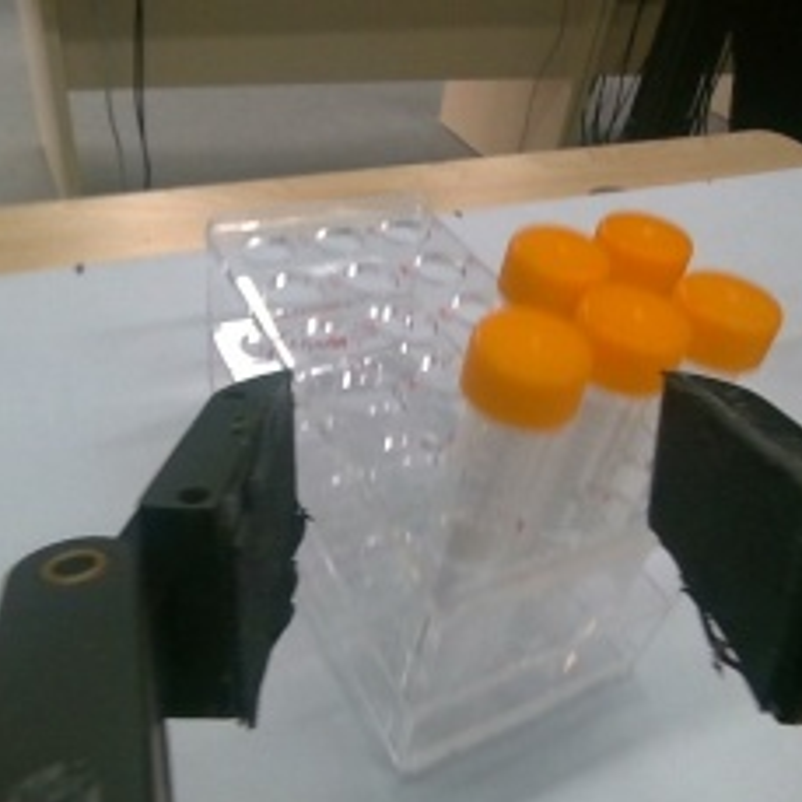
Prompt: If this photo were rotated 180 degrees, which side of the orange-capped tube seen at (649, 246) would the orange cap seen at (527, 369) be on: right or left?
Response: right

Prompt: If this photo were flipped left to right, would the orange-capped tube appear to the right or left of the orange cap seen at (527, 369)?
Response: left

Prompt: If a printer prints this photo starting from its top edge, which of the orange-capped tube or the orange cap seen at (527, 369) gets printed first?
Response: the orange-capped tube

